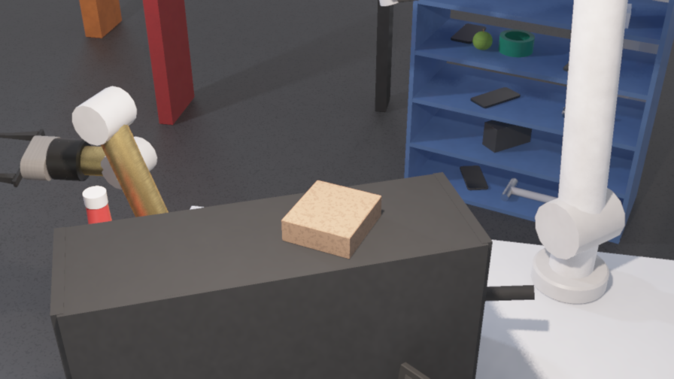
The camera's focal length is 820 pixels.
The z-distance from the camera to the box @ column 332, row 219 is 89.4 cm.
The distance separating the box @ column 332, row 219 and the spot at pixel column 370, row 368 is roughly 19.3 cm.
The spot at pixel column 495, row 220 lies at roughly 262.3 cm from the camera.
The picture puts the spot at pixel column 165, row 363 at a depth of 87.1 cm.
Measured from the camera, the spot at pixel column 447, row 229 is 92.7 cm away.
